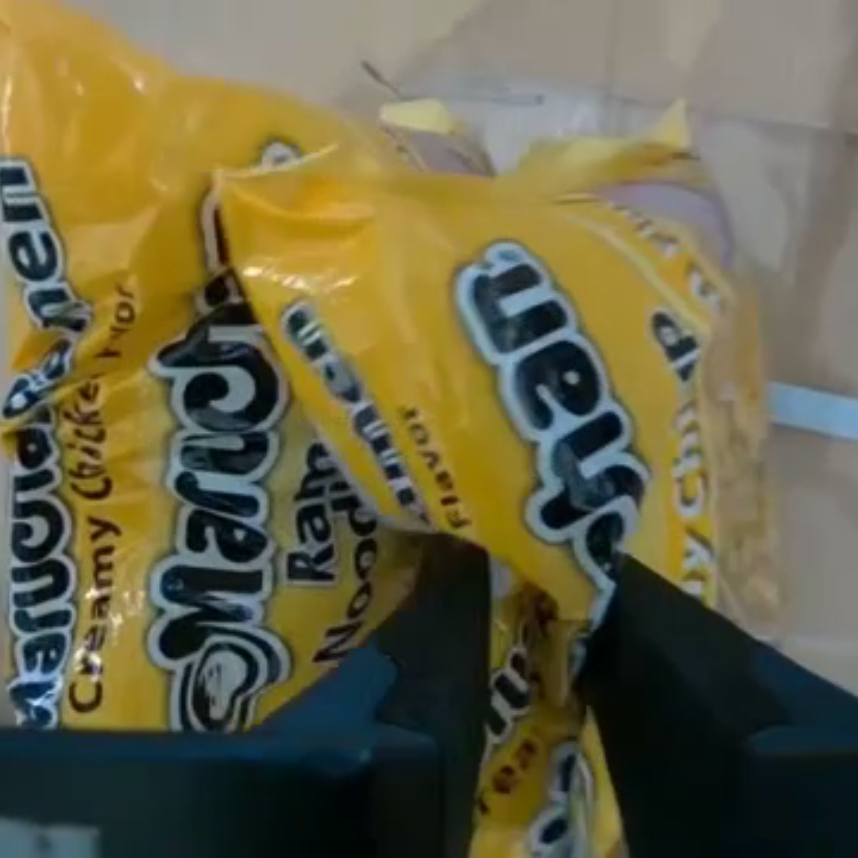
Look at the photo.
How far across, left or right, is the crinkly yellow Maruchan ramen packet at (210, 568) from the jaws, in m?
With respect to the gripper tips, the lateral displacement of the crinkly yellow Maruchan ramen packet at (210, 568) is 0.044 m to the left.
